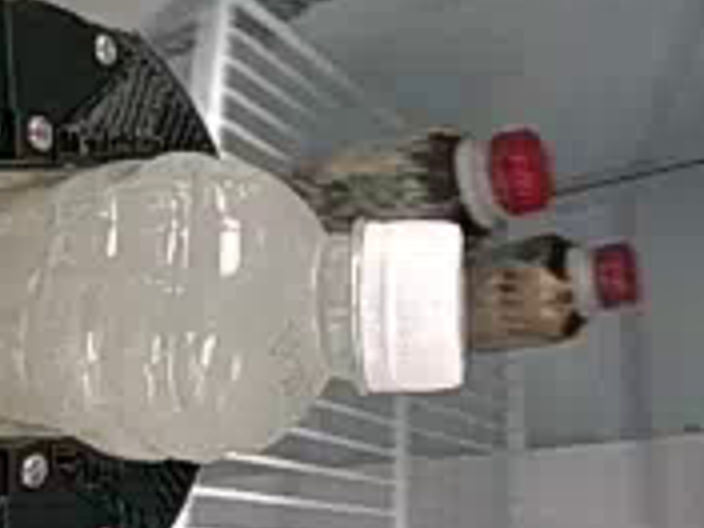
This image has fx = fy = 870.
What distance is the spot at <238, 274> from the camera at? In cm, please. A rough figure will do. 15
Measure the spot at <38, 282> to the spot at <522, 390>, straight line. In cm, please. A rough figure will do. 53
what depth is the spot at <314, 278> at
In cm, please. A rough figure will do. 15
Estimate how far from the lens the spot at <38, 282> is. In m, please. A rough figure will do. 0.14
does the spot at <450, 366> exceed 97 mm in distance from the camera yes
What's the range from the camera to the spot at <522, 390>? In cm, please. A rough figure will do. 64
